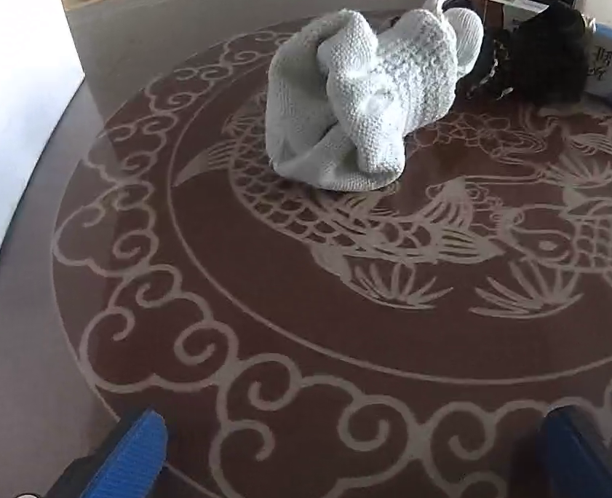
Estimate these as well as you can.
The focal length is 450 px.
I want to know how far pixel 491,146 is from the camera. Answer in centimeters. Leave out the unit. 18.4
Checking: how far is pixel 355,367 from my camera right now in centimeters? Leave out the unit. 12.4
Let me know the depth of pixel 371,88. Answer in centimeters. Leave out the unit. 14.3
is pixel 453,370 further away than 6 centimetres from cam yes
How much farther from the camera is pixel 546,219 than pixel 294,423 in centimeters? Leave out the unit. 4.0
